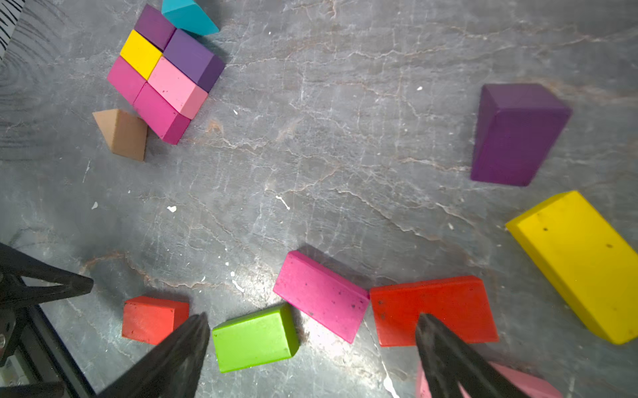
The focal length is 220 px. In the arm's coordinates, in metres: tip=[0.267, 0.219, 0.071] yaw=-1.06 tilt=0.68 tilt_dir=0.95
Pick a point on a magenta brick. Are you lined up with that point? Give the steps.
Magenta brick: pixel (317, 291)
Going straight down, the gripper lands at: (338, 296)
Offset right in the image ≈ -0.014 m
Offset up in the image ≈ 0.001 m
Image right, in the arm's axes = (cos(yaw), sin(yaw)) = (cos(-1.06), sin(-1.06)) = (0.489, -0.872)
Image up, in the arm's axes = (-sin(yaw), cos(yaw)) = (0.872, 0.489)
Move = offset right * image right + offset up * image up = -0.014 * (0.489, -0.872) + 0.001 * (0.872, 0.489) = (-0.006, 0.013) m
Goal = tip + move = (0.267, 0.219) + (-0.006, 0.013) = (0.261, 0.232) m
Length of the move = sqrt((-0.006)^2 + 0.013^2) = 0.014 m
Lined up (within 0.02 m)? 0.014 < 0.02, so yes
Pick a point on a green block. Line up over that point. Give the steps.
Green block: pixel (256, 339)
Going straight down, the gripper lands at: (338, 296)
Offset right in the image ≈ -0.058 m
Offset up in the image ≈ -0.033 m
Image right, in the arm's axes = (cos(yaw), sin(yaw)) = (cos(-1.06), sin(-1.06)) = (0.489, -0.872)
Image up, in the arm's axes = (-sin(yaw), cos(yaw)) = (0.872, 0.489)
Move = offset right * image right + offset up * image up = -0.058 * (0.489, -0.872) + (-0.033) * (0.872, 0.489) = (-0.057, 0.034) m
Goal = tip + move = (0.267, 0.219) + (-0.057, 0.034) = (0.210, 0.253) m
Length of the move = sqrt((-0.057)^2 + 0.034^2) = 0.066 m
Lined up before the move (within 0.02 m)? 0.066 >= 0.02, so no
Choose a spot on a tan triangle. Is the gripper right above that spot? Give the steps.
Tan triangle: pixel (105, 118)
Going straight down, the gripper lands at: (338, 296)
Offset right in the image ≈ -0.225 m
Offset up in the image ≈ 0.136 m
Image right, in the arm's axes = (cos(yaw), sin(yaw)) = (cos(-1.06), sin(-1.06)) = (0.489, -0.872)
Image up, in the arm's axes = (-sin(yaw), cos(yaw)) = (0.872, 0.489)
Move = offset right * image right + offset up * image up = -0.225 * (0.489, -0.872) + 0.136 * (0.872, 0.489) = (0.009, 0.263) m
Goal = tip + move = (0.267, 0.219) + (0.009, 0.263) = (0.276, 0.482) m
Length of the move = sqrt(0.009^2 + 0.263^2) = 0.263 m
Lined up (within 0.02 m)? 0.263 >= 0.02, so no
